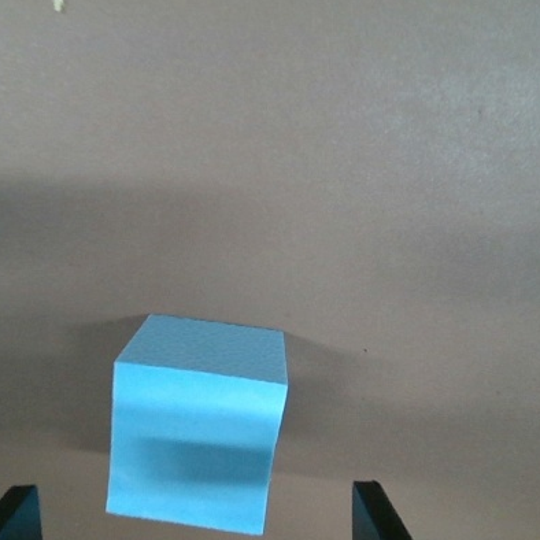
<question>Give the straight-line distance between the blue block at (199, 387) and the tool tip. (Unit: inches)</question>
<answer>1.3 inches</answer>
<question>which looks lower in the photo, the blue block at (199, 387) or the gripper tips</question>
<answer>the gripper tips</answer>
